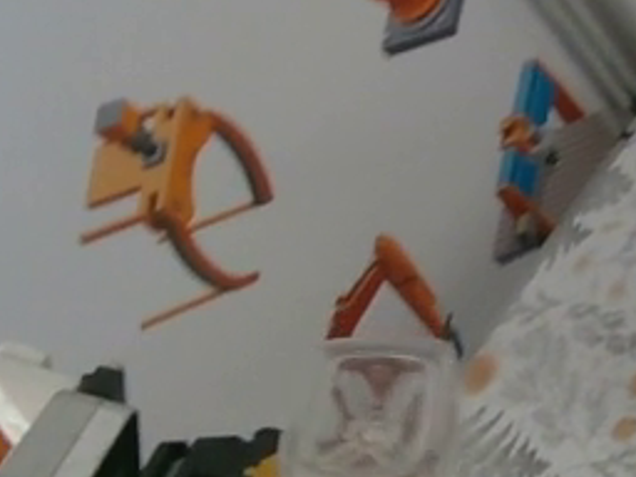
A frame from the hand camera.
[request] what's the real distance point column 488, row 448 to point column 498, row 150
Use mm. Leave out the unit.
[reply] 298
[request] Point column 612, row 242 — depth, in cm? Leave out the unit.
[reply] 82.2
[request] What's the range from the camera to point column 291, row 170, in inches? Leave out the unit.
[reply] 33.0
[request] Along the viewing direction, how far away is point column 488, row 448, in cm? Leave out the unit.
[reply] 77.4
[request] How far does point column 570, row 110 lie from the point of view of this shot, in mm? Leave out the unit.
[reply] 959
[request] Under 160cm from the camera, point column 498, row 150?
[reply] Yes
